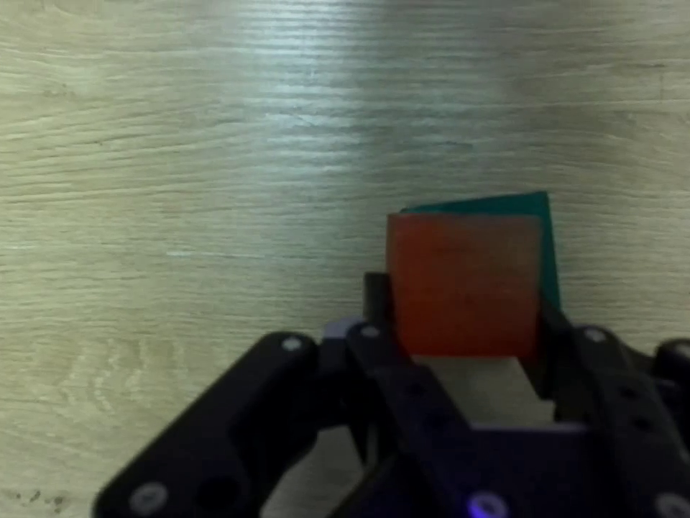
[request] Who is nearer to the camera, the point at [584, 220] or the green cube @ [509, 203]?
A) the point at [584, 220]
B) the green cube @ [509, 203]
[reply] B
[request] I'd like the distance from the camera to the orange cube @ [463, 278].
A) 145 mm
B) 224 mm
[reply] A
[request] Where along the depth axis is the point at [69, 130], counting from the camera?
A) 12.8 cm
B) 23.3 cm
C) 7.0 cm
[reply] B
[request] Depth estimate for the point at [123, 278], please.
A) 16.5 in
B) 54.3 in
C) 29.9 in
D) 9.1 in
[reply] D
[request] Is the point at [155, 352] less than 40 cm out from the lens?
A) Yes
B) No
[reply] A
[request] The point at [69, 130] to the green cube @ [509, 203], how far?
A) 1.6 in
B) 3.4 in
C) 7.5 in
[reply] C
